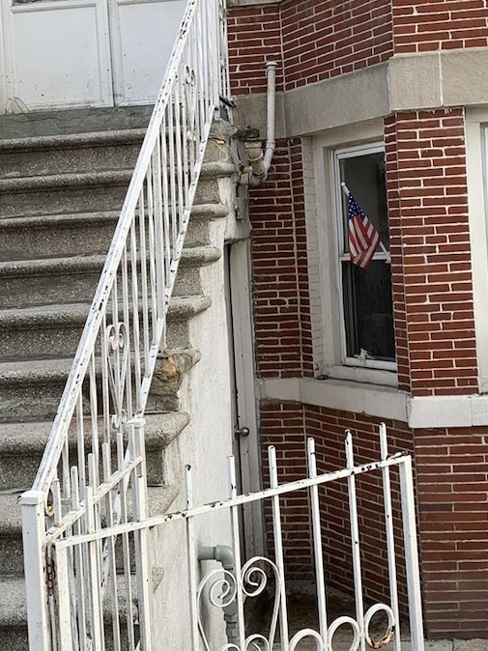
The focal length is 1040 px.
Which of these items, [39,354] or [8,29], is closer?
[39,354]

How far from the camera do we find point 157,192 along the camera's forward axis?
472 cm

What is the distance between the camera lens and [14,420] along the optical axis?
4.87 m

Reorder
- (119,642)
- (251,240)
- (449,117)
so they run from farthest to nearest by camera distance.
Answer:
(251,240) > (449,117) > (119,642)

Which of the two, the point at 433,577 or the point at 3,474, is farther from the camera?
the point at 433,577

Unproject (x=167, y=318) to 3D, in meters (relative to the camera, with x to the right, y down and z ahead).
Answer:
(-0.35, -0.04, 4.81)

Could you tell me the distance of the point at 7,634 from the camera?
156 inches

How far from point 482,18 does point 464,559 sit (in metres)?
3.04

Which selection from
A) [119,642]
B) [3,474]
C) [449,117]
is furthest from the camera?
[449,117]

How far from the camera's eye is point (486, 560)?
5846mm

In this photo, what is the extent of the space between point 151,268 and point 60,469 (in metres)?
1.02

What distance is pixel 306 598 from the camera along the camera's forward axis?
673cm

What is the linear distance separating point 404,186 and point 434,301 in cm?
68

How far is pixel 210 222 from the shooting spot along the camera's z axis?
5678 mm

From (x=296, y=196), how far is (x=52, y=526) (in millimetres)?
4346

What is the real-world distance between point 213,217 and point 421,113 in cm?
136

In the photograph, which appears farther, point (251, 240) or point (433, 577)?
point (251, 240)

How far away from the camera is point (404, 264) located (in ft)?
19.5

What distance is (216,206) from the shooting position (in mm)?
5600

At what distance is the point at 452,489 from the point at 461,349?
79 centimetres

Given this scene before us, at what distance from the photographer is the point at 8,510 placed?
4372 millimetres

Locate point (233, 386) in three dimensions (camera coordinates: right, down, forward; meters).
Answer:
(-0.07, 0.41, 7.15)

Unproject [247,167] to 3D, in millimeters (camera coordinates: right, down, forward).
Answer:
(26, -1051, 6835)
